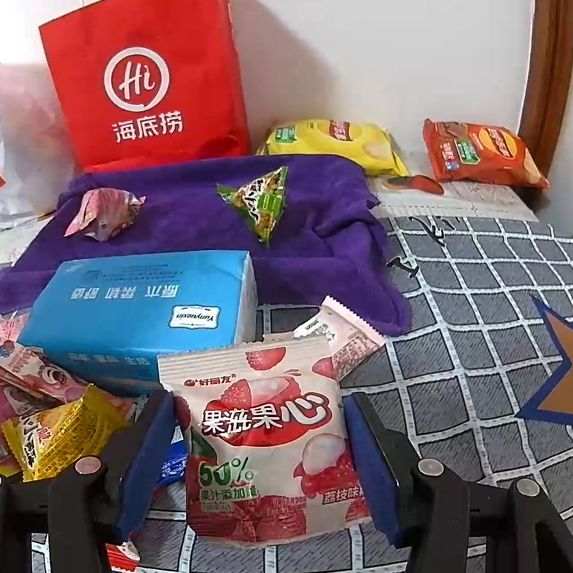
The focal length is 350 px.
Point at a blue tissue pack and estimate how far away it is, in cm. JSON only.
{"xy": [105, 317], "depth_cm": 19.7}
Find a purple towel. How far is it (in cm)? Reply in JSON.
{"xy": [330, 240], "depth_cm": 29.7}
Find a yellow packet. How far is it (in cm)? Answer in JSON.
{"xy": [361, 143], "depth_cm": 40.1}
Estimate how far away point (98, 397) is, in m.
0.154
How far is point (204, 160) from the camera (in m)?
0.398
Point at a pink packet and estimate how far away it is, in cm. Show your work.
Location: (352, 338)
Opposite edges: (317, 314), (362, 360)
Size in the image = √((362 - 317)² + (360 - 314)²) = 64 px
Actual size ≈ 4.3 cm
Distance from the camera = focal length · actual size / size in the image = 350 · 4.3 / 64 = 23.5 cm
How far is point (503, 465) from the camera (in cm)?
15.6
